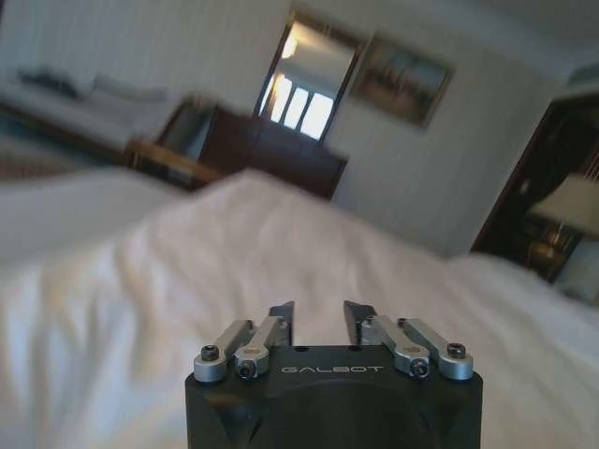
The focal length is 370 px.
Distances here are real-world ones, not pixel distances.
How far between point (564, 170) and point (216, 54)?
10.258ft

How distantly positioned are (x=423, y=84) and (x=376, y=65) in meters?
0.456

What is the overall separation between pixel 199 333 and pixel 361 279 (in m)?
0.450

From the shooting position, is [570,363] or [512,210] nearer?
[570,363]

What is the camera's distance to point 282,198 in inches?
51.68

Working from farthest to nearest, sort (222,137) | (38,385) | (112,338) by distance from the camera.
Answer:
(222,137)
(112,338)
(38,385)

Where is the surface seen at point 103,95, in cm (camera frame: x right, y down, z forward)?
(-171.9, -116.7, 319.9)

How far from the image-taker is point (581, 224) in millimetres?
2159

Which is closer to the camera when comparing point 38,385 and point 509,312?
point 38,385

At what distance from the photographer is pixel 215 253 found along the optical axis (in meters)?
0.576

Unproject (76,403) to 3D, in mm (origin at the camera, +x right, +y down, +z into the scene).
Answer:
(-160, 124, 262)

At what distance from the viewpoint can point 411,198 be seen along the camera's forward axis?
3527mm

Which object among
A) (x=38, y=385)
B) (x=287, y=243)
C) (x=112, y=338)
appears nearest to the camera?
(x=38, y=385)

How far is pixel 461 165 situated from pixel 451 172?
11.5 cm

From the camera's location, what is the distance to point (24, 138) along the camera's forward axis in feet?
9.285

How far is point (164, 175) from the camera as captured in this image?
3318 millimetres

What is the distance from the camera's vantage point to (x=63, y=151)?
2.945 metres

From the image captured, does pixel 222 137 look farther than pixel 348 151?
No

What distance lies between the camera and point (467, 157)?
344.9 cm

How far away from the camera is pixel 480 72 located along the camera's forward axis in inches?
129.49

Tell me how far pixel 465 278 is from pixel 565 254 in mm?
1456

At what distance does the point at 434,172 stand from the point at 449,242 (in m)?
0.710

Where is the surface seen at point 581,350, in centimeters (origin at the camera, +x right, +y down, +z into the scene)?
(71.4, 30.7, 93.4)
